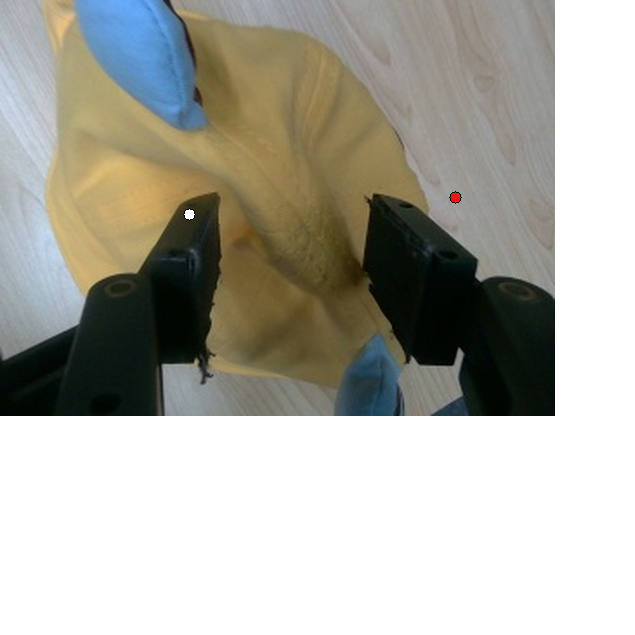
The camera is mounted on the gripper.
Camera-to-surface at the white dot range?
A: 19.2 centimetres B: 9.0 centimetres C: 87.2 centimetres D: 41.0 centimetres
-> B
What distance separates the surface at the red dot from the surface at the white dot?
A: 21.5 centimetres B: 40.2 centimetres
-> A
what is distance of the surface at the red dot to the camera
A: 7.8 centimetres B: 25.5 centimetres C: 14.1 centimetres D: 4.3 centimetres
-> B
